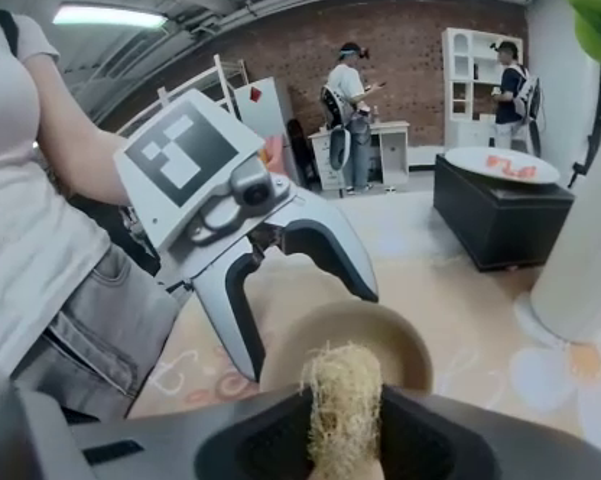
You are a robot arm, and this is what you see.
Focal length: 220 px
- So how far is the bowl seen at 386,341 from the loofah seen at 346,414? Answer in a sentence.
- I'd say 0.083 metres.
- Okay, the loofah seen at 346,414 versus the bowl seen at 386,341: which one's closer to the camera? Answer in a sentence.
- The loofah is closest.
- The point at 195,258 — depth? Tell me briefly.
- Around 0.159 metres.
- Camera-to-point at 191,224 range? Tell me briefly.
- Roughly 0.159 metres from the viewpoint.
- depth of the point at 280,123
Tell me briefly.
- Estimated at 2.678 metres.
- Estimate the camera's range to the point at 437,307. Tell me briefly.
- 0.183 metres from the camera.
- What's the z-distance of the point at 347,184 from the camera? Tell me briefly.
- Around 2.738 metres.
